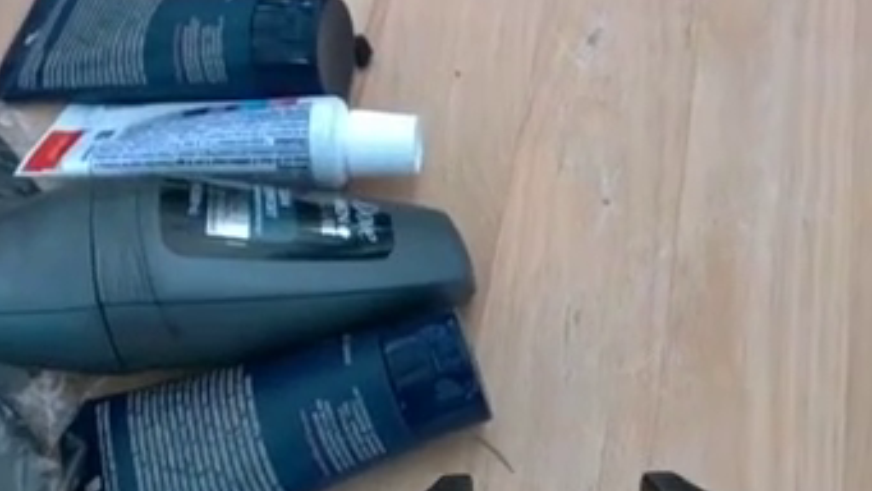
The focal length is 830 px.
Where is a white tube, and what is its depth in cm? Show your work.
Location: (297, 141)
Edge pixels: (39, 141), (420, 141)
Span in the image = 420 - 39 = 381 px
True span ≈ 10.3 cm
Distance from the camera = focal length * true span / span in the image = 830 * 10.3 / 381 = 22.4 cm
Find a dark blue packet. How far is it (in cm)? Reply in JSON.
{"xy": [218, 446], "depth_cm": 18.4}
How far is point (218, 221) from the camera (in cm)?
17.9
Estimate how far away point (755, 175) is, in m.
0.228
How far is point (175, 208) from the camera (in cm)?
17.7
